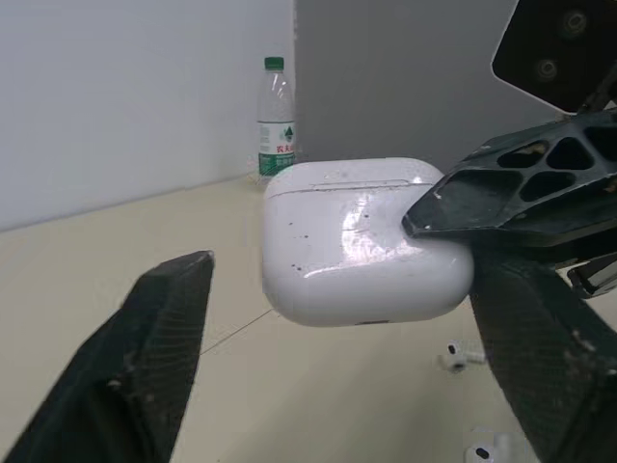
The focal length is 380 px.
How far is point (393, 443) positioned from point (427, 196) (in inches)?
6.46

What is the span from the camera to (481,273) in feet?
0.277

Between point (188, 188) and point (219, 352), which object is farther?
point (188, 188)

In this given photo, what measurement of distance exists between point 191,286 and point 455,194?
6.5 cm

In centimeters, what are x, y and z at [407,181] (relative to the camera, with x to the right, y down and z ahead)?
(2.6, -1.3, 10.1)

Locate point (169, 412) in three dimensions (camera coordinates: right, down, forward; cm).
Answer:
(-2.6, 3.3, 6.9)

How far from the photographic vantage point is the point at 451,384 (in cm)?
24.1

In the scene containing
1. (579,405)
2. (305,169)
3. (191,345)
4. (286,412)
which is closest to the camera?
(579,405)

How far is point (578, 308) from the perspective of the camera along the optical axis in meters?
0.063

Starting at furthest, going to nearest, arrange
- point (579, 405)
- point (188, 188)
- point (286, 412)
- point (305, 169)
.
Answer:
1. point (188, 188)
2. point (286, 412)
3. point (305, 169)
4. point (579, 405)

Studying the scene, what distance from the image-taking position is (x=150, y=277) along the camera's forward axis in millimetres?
79

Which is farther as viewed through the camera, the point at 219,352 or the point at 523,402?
the point at 219,352

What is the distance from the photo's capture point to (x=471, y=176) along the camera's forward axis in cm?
9.2

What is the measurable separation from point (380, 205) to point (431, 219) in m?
0.014

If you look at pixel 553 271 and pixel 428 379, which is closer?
pixel 553 271

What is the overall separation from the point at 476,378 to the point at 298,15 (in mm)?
779

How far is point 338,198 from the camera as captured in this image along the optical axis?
9.8 cm

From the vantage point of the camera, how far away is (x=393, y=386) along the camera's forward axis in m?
0.240

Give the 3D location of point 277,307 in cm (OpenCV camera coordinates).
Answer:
(-0.8, 1.8, 9.0)

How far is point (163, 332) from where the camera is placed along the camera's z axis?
0.220 feet

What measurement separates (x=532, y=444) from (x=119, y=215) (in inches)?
23.15

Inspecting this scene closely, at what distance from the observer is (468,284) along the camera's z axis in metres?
0.086

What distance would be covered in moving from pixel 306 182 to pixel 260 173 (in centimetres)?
58.0
